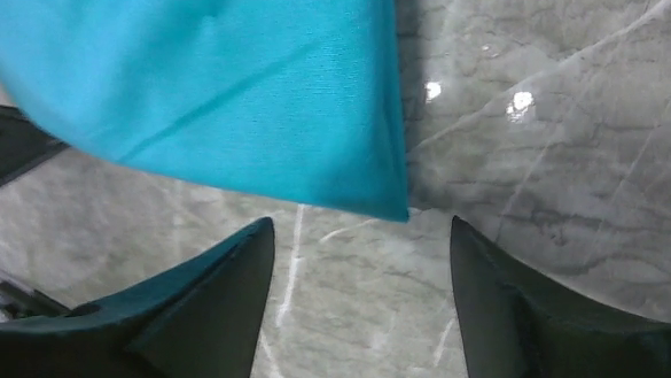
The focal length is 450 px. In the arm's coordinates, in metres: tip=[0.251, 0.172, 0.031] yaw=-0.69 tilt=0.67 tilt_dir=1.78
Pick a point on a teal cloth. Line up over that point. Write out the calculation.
Teal cloth: at (195, 40)
Spot straight below the gripper: (371, 219)
Error right in the image ≈ -0.060 m
Error up in the image ≈ 0.055 m
Image right, in the arm's axes = (cos(yaw), sin(yaw)) = (cos(-0.69), sin(-0.69)) = (0.771, -0.637)
Image up, in the arm's axes = (-sin(yaw), cos(yaw)) = (0.637, 0.771)
Move = error right × image right + error up × image up = -0.060 × (0.771, -0.637) + 0.055 × (0.637, 0.771) = (-0.011, 0.081) m
New position = tip + move = (0.251, 0.172) + (-0.011, 0.081) = (0.240, 0.253) m
Distance to move = √((-0.011)² + 0.081²) = 0.082 m
Lined up before the move (within 0.02 m)? 0.082 ≥ 0.02, so no
